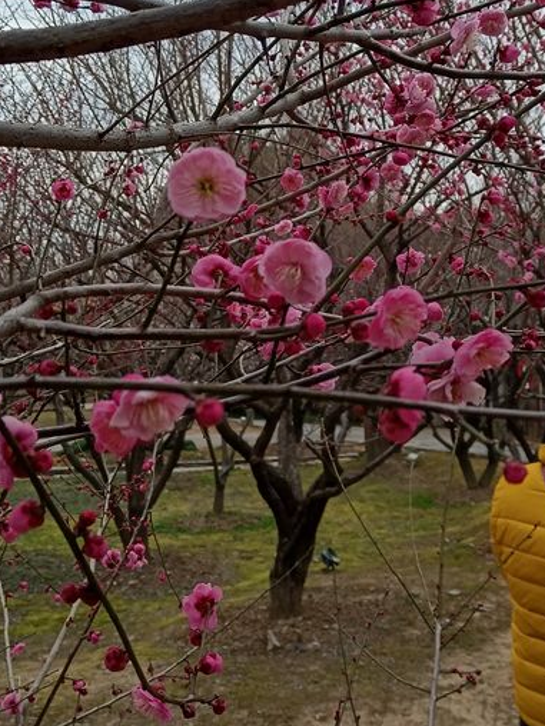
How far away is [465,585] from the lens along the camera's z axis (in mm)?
7687

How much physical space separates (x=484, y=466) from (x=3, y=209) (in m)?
8.38

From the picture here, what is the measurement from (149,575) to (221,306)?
6361 mm

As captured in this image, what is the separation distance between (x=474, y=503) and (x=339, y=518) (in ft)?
6.72

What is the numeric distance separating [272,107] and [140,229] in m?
3.32

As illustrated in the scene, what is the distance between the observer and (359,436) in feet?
62.5

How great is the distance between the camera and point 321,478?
6762mm

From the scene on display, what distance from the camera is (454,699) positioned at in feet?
18.1

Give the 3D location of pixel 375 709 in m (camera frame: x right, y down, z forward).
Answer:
(0.60, 1.98, 5.37)

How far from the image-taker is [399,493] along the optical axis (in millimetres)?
12537

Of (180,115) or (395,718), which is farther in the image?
(180,115)

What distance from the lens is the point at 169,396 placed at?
3.94 feet

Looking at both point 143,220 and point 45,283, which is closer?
point 45,283

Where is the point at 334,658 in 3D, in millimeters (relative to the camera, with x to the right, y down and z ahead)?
(414, 1943, 6192)

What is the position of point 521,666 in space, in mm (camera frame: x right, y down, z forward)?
(772, 936, 2863)

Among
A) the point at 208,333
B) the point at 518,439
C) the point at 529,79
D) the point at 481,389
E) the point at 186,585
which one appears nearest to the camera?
the point at 208,333

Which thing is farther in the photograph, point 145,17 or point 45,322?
point 145,17

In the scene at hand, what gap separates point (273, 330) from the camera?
3.91 feet

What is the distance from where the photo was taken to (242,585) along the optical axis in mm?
8011

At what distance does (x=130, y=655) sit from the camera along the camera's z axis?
1.17 m

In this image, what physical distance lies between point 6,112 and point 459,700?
747cm

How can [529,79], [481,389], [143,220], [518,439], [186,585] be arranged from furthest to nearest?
[186,585]
[518,439]
[143,220]
[529,79]
[481,389]

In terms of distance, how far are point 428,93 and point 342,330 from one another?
54.3 inches
